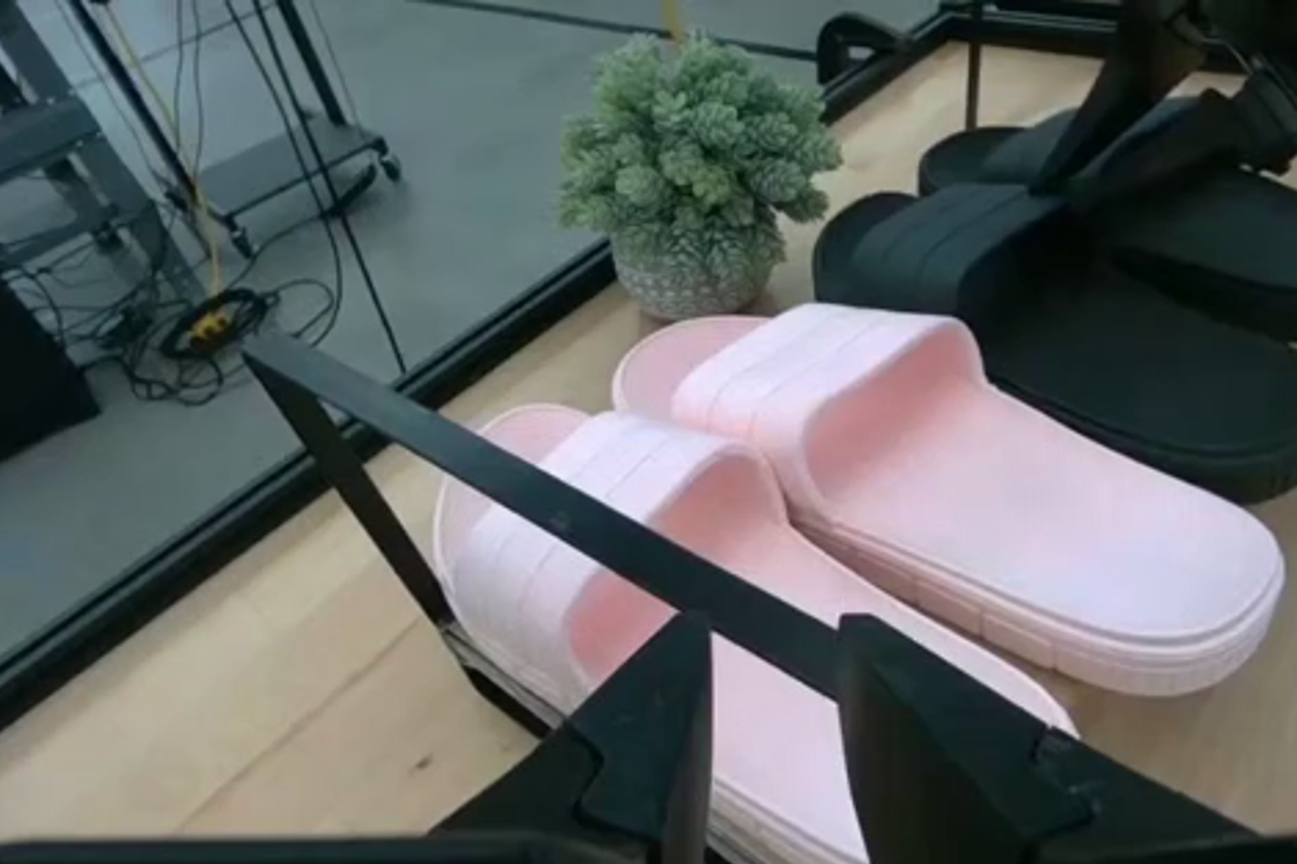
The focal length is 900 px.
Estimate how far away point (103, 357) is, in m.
2.34
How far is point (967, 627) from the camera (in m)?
0.28
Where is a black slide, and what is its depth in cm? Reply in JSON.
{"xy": [1210, 401], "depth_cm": 31.0}
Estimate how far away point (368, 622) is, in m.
0.40
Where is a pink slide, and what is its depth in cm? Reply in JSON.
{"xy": [1052, 547], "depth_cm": 27.8}
